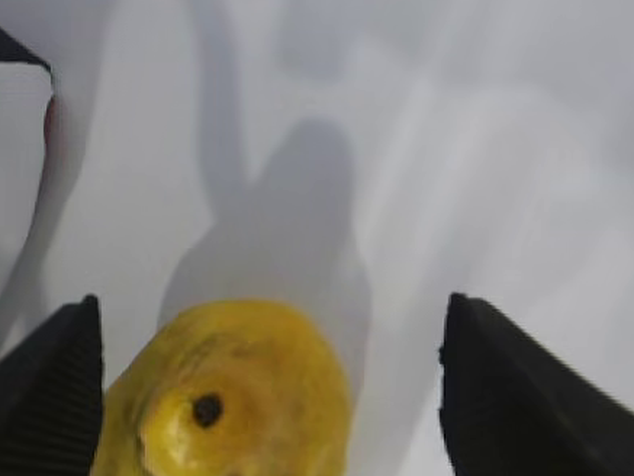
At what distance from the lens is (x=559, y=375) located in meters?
0.095

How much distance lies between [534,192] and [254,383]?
0.113 metres

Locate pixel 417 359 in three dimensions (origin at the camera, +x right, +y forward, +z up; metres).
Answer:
(0.032, 0.236, -0.039)

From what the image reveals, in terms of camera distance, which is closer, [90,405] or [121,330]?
[90,405]

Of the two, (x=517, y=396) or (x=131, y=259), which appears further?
(x=131, y=259)

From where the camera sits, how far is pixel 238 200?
0.837 feet

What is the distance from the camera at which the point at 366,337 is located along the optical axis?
0.785ft

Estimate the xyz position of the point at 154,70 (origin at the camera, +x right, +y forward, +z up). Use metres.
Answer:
(-0.061, 0.262, 0.063)

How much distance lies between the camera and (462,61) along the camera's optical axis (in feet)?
0.801

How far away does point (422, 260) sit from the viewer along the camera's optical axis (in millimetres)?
241

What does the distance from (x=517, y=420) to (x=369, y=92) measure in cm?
17.5

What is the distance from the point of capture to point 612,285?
23.0 centimetres

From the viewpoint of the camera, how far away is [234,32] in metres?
0.260

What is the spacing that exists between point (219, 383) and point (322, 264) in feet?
0.237

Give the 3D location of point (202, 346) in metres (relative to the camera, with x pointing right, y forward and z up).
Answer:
(-0.033, 0.204, -0.031)

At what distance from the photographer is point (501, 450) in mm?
98

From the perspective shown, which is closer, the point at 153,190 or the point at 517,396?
the point at 517,396

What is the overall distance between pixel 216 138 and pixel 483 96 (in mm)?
95

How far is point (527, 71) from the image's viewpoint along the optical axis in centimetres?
24.0

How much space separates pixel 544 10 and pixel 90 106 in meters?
0.165

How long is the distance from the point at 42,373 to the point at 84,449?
0.023 meters

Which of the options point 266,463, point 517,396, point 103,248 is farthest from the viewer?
point 103,248

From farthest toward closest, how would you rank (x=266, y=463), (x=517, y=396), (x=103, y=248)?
(x=103, y=248), (x=266, y=463), (x=517, y=396)
